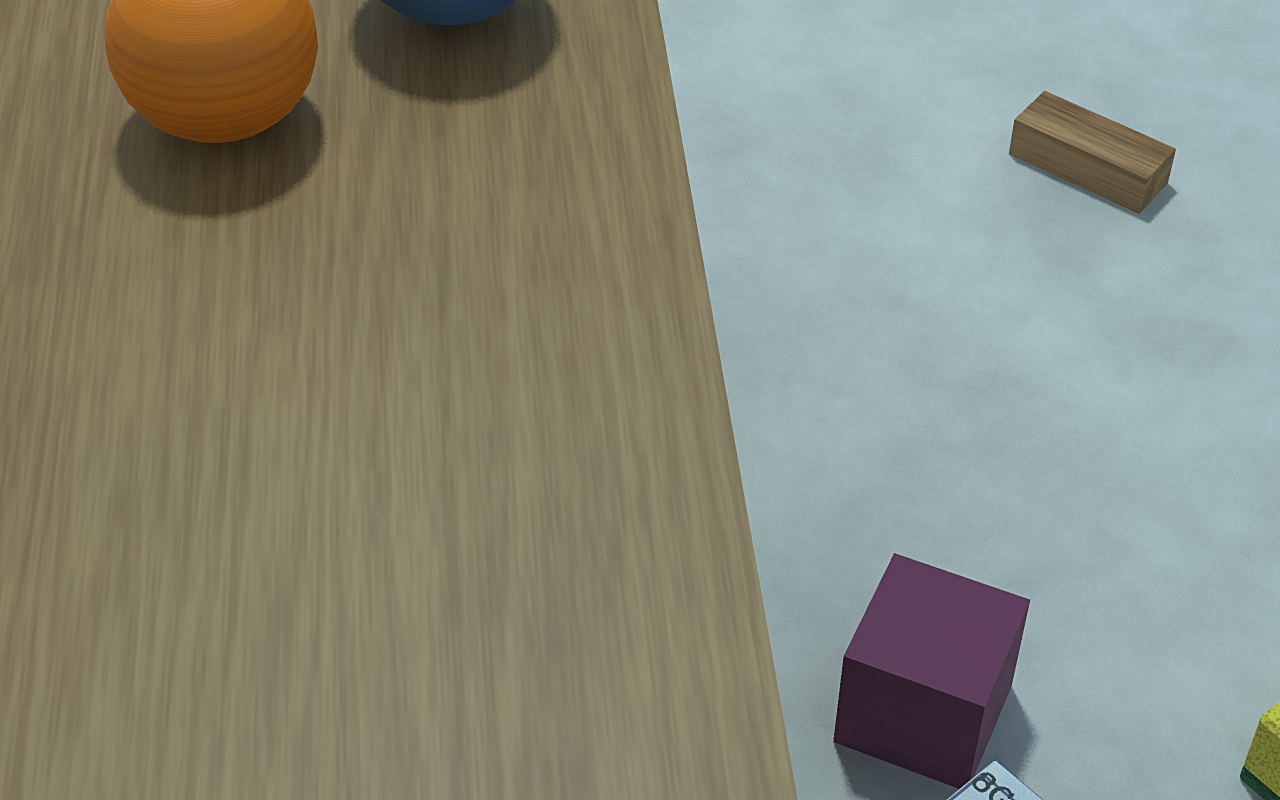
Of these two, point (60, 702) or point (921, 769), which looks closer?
point (60, 702)

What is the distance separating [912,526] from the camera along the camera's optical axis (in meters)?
0.815

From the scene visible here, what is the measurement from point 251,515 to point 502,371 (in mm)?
80

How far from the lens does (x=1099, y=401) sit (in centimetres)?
86.1

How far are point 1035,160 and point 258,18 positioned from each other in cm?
44.8

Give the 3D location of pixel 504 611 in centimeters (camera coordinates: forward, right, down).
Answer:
(52.5, -3.3, 5.1)

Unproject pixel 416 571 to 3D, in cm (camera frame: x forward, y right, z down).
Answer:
(53.4, -5.5, 4.2)

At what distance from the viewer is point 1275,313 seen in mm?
896

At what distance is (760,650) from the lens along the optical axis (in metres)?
0.518

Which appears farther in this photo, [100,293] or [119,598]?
[100,293]

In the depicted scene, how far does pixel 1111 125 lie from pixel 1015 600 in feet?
0.991

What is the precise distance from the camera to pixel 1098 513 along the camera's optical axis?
820 millimetres

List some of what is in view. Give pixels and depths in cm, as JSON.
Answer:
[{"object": "block", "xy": [1092, 151], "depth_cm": 93.8}]

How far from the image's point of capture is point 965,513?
819 mm

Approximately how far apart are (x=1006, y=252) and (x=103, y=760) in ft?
1.739

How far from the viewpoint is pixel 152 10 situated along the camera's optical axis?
0.609 metres

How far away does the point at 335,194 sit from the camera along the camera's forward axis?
2.075ft

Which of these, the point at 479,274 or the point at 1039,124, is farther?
the point at 1039,124
